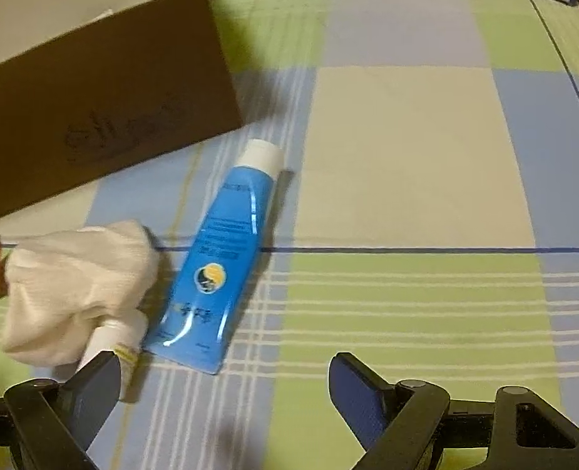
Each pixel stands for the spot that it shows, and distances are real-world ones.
<question>What is the distance between pixel (33, 350) and pixel (2, 80), measured point to point?</question>
<answer>167 mm</answer>
<question>how far apart pixel (186, 415) and pixel (408, 131)</question>
<answer>I get 235 mm.</answer>
<question>So how far away from us is pixel (574, 209) in this picture?</question>
<answer>It's about 265 mm away.</answer>
